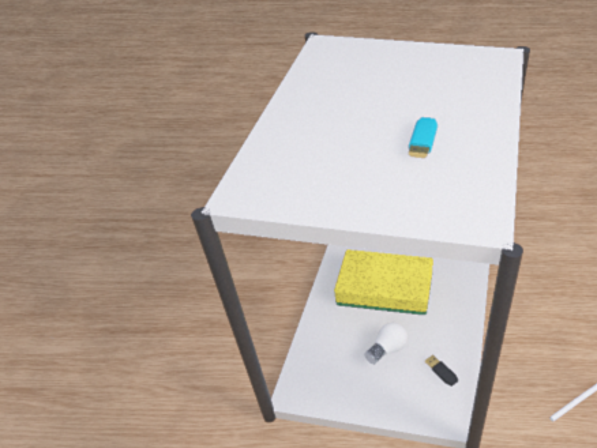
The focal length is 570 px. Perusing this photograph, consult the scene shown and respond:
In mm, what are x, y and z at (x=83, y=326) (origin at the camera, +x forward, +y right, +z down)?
(709, -248, 123)

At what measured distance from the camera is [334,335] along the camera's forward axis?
628mm

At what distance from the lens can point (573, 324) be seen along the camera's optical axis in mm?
609

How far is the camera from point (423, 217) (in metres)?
0.369

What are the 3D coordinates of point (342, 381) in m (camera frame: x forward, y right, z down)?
(0.582, 0.046, 0.165)

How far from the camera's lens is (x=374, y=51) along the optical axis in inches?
21.61

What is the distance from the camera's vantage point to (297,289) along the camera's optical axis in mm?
707

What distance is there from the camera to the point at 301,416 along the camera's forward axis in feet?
1.841

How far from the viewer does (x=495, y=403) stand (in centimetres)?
55.1

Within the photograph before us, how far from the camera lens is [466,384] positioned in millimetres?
557

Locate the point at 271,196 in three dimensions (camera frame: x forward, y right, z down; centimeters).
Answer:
(40.4, -1.7, -1.8)

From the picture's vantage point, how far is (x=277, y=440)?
22.05 inches
